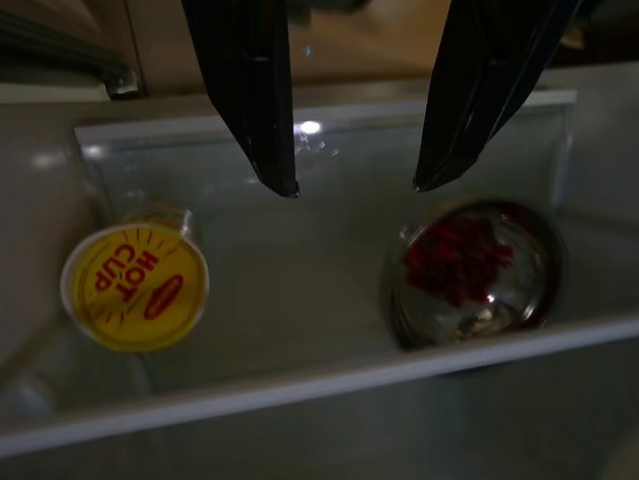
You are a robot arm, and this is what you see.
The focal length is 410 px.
Query: Quick one: depth of point (83, 122)?
Result: 0.298m
Query: From where the camera stands, is point (517, 256) or point (155, 121) closer?
Result: point (155, 121)
Query: Quick one: point (415, 226) or point (120, 320), which is farther out from the camera?
Result: point (415, 226)
